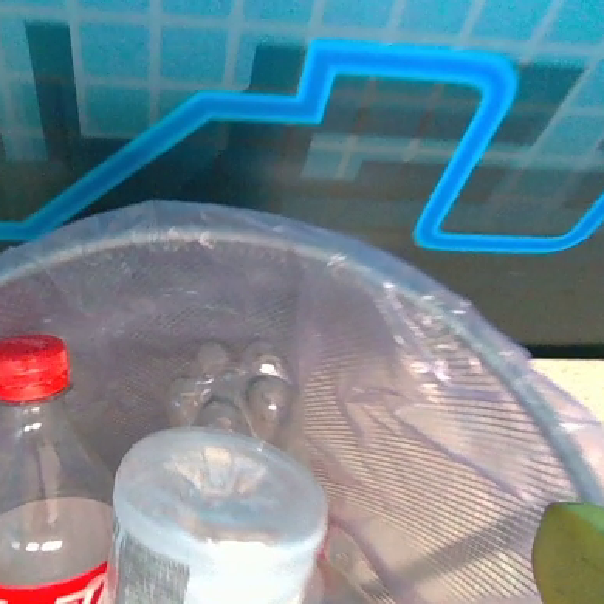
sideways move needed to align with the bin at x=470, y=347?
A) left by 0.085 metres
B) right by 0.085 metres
B)
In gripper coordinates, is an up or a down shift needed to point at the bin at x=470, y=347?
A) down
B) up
A)
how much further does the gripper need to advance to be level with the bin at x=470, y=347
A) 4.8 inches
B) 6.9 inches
A)
